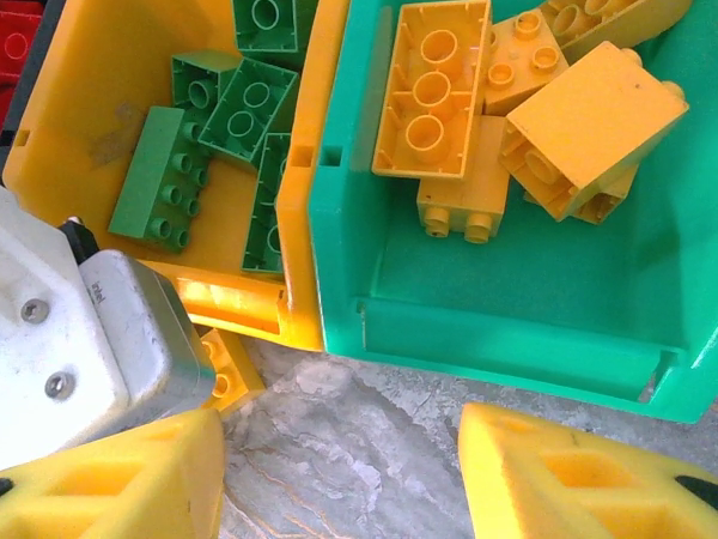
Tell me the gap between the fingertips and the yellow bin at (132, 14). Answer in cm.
19.1
